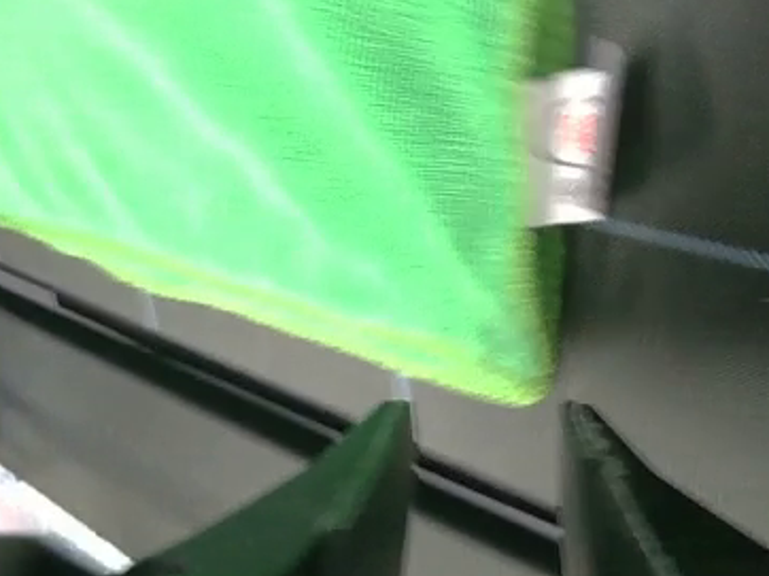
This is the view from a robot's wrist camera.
What's your best estimate of how long the white care tag at (572, 105) is?
Answer:
Estimated 1.0 in.
I need the actual distance from the green towel at (213, 52) to the white care tag at (572, 105), not the on-screen one.
Answer:
It's about 3.8 in.
Which one is deeper in the image, the green towel at (213, 52) or the white care tag at (572, 105)?
Answer:
The green towel.
